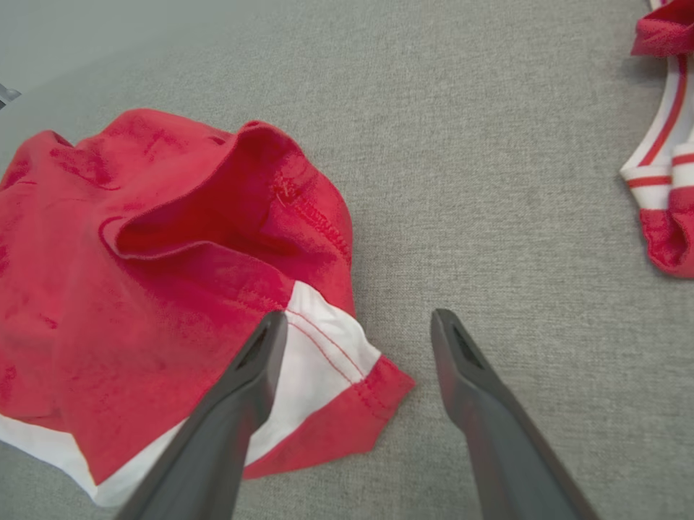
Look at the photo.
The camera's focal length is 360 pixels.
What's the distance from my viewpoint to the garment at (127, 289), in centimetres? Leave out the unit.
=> 10.8
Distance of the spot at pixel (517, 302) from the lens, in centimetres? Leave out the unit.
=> 13.1
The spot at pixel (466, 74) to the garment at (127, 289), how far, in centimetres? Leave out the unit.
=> 18.9
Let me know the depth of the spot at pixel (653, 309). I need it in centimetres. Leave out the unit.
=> 11.5
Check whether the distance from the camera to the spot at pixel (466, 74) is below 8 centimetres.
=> no
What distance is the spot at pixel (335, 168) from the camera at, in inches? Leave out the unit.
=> 7.6
